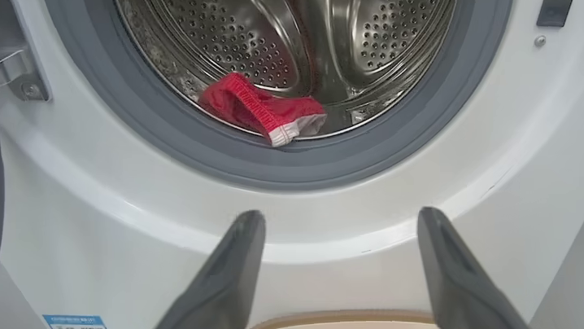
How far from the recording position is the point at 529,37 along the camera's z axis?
0.272 metres

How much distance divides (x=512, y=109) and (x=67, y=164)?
364 mm

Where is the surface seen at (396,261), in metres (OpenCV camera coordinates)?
(0.097, 0.091, 0.360)

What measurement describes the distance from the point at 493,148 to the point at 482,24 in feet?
0.339

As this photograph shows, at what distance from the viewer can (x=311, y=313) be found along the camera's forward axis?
406 millimetres

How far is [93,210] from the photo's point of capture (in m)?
0.354

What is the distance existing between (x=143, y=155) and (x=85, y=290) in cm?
16.2

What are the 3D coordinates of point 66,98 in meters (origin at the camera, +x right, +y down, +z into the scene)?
(-0.170, -0.049, 0.322)

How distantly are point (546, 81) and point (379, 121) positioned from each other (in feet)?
0.455

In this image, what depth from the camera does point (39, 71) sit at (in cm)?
30.4

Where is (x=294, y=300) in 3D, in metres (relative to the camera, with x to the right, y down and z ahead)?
(0.002, 0.139, 0.400)

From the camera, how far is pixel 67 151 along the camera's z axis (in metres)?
0.345

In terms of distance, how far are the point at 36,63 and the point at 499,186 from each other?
0.371 meters

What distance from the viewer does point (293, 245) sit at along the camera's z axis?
14.65 inches

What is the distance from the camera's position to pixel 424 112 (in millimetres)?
323

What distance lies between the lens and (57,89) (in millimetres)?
318

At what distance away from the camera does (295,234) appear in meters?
0.371

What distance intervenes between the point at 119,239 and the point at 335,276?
0.648 ft
